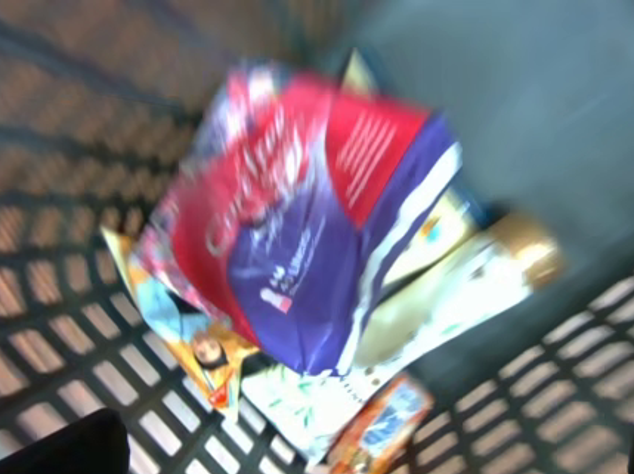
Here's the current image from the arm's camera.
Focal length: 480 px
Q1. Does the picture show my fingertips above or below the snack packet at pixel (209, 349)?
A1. The fingertips appear below the snack packet at pixel (209, 349) in the picture.

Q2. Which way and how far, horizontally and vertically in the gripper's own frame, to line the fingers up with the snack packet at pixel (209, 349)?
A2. Move 89 millimeters to the left and 85 millimeters down.

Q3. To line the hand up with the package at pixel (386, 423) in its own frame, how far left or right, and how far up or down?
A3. To center the package at pixel (386, 423) on the tool axis, the gripper moves 10 millimeters to the right and 139 millimeters down.

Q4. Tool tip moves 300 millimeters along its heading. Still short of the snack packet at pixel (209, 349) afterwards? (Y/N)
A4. N

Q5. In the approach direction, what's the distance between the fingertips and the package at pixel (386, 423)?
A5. 147 millimeters in the pointing direction.

